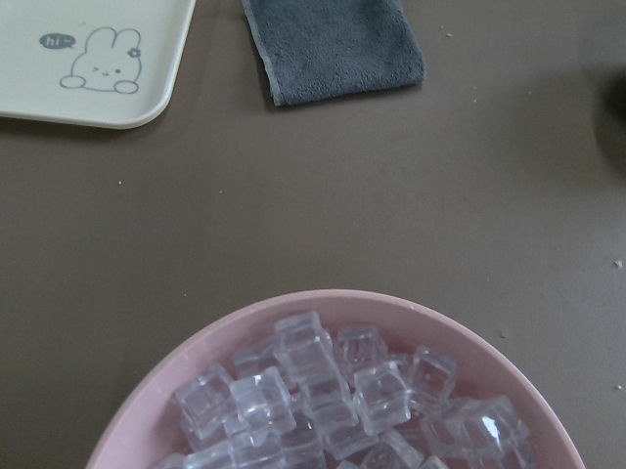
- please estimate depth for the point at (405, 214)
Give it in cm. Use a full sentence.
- The distance between the lens and the point at (405, 214) is 31.9 centimeters.
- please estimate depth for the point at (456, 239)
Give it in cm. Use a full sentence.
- The distance between the lens and the point at (456, 239) is 31.4 centimeters.
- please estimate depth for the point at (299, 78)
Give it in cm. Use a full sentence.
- The distance between the lens and the point at (299, 78) is 34.3 centimeters.
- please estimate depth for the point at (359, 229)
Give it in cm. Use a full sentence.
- The distance between the lens and the point at (359, 229) is 31.4 centimeters.
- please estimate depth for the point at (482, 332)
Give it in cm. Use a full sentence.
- The distance between the lens and the point at (482, 332) is 29.2 centimeters.
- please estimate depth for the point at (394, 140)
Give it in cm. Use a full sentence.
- The distance between the lens and the point at (394, 140) is 34.0 centimeters.
